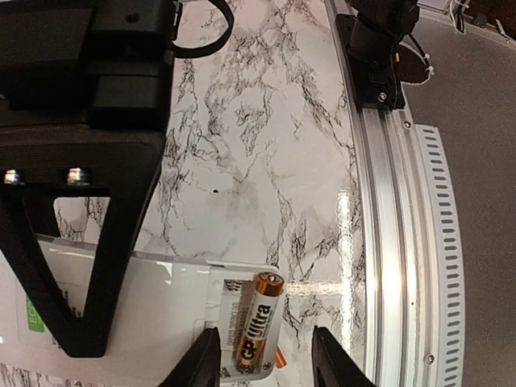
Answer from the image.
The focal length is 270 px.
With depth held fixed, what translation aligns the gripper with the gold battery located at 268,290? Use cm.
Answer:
0.1 to the right / 1.6 up
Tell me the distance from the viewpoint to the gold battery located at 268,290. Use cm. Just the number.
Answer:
9.6
